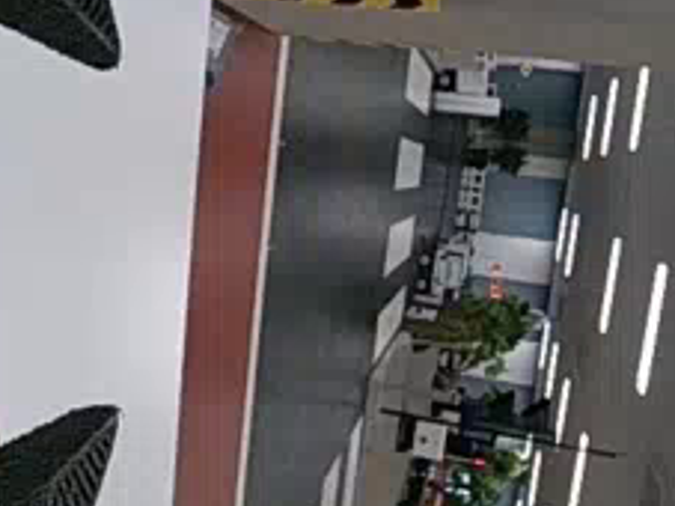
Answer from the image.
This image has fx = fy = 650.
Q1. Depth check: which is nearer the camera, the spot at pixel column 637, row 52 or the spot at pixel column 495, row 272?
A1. The spot at pixel column 637, row 52.

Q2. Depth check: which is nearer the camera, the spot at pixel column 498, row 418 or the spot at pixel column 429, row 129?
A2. The spot at pixel column 498, row 418.

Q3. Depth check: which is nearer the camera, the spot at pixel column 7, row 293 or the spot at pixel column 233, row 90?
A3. The spot at pixel column 7, row 293.

